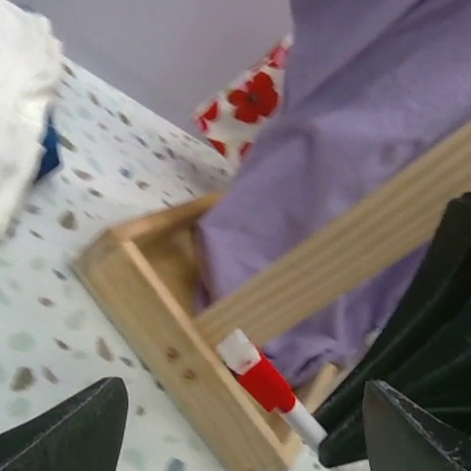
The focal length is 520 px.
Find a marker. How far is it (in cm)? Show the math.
Position in the image: (267, 386)
Endpoints: (261, 404), (285, 381)
Apparent size = sqrt((285 - 261)**2 + (404 - 381)**2) = 33 px
Actual size ~ 1.1 cm
Depth = focal length * actual size / apparent size = 520 * 1.1 / 33 = 17.3 cm
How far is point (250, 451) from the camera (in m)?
0.41
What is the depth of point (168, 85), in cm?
66.6
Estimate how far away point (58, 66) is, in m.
0.47
